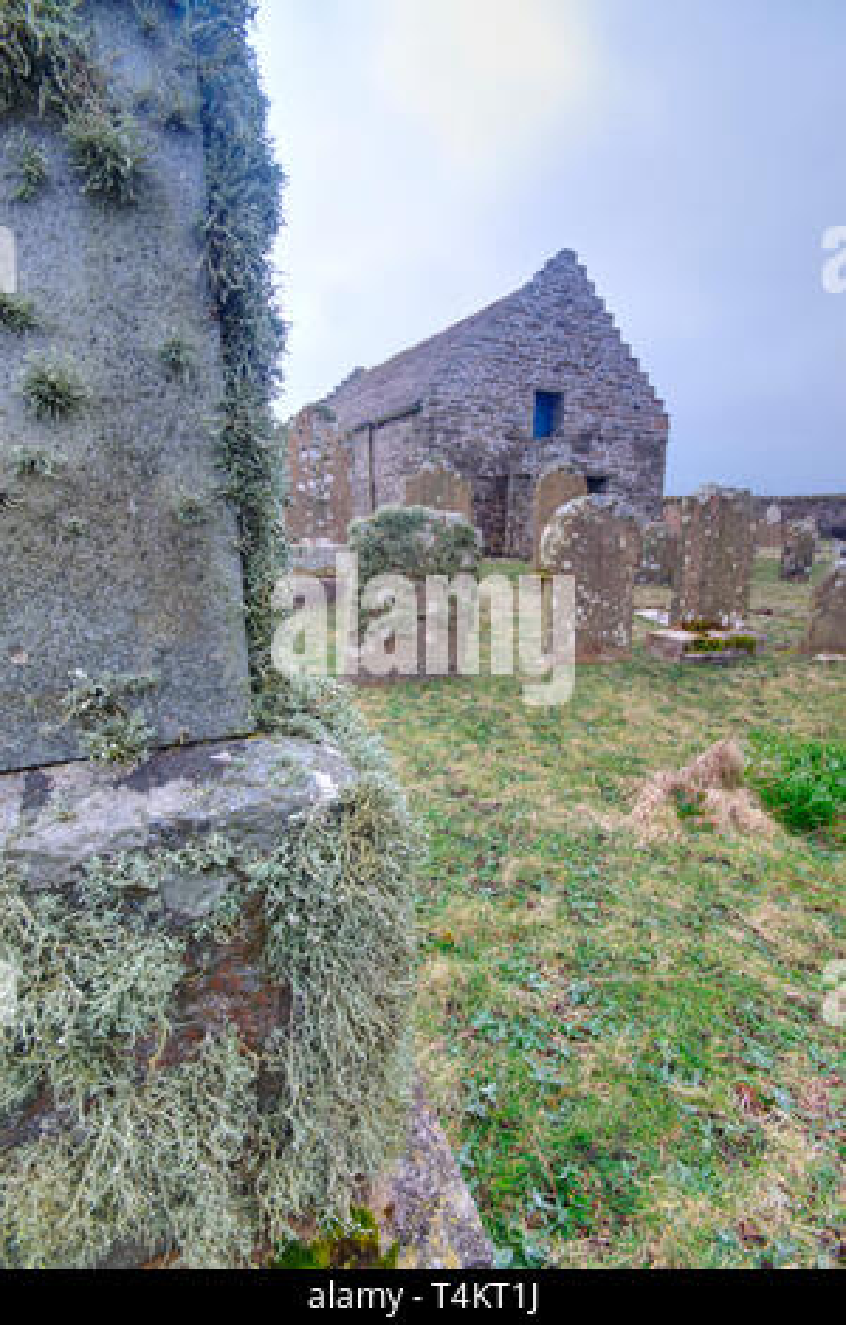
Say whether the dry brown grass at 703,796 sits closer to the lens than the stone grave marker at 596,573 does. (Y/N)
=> Y
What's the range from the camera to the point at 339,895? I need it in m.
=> 1.143 meters
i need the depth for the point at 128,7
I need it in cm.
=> 109.6 centimeters
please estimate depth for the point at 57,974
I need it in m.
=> 1.070 meters
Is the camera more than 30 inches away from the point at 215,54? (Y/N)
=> Y
